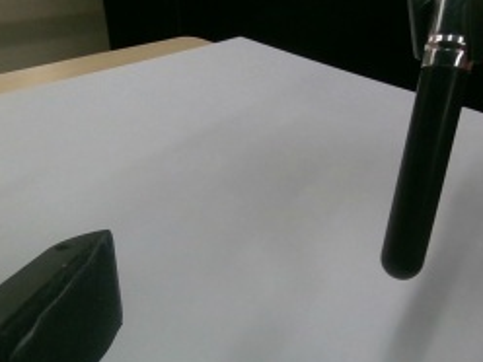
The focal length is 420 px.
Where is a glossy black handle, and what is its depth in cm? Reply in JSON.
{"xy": [443, 80], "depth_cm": 14.2}
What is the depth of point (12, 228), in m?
0.247
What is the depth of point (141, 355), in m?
0.192
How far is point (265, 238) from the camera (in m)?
0.270
